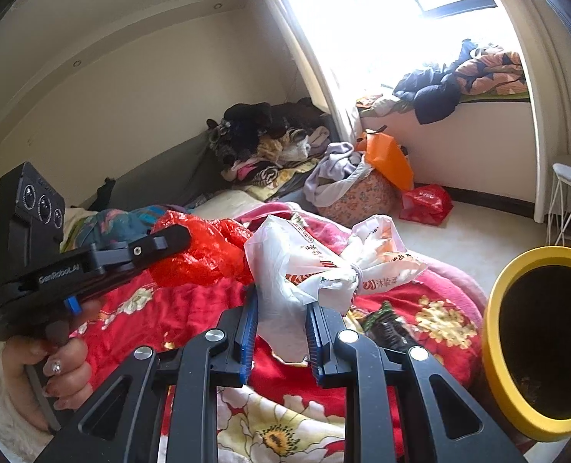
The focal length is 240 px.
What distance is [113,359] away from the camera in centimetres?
35.9

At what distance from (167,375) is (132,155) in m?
2.616

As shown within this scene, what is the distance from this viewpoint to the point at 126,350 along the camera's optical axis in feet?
1.233

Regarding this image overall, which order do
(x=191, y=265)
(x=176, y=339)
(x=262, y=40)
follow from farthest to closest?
(x=262, y=40), (x=176, y=339), (x=191, y=265)

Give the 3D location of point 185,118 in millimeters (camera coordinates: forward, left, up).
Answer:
(2121, 1051, 1196)

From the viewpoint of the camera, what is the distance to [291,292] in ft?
0.327

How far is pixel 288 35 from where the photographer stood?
4.942ft

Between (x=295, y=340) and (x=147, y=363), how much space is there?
0.075 meters

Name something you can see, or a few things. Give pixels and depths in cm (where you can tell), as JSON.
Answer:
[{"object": "yellow-rimmed bin", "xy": [513, 349]}, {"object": "white printed plastic bag", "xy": [302, 265], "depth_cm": 11.3}, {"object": "dark snack packet", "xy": [388, 326], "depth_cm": 22.2}]

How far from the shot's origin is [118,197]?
1.858 m

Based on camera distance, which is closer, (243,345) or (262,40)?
(243,345)

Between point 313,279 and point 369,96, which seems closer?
point 313,279

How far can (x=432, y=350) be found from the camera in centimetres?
20.2

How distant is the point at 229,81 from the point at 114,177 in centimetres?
163.3

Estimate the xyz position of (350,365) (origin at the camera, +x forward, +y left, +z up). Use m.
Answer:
(0.066, -0.021, -0.044)

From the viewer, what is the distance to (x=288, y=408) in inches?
8.03

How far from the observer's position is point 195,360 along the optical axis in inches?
2.51

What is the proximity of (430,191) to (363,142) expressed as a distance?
58.3 centimetres
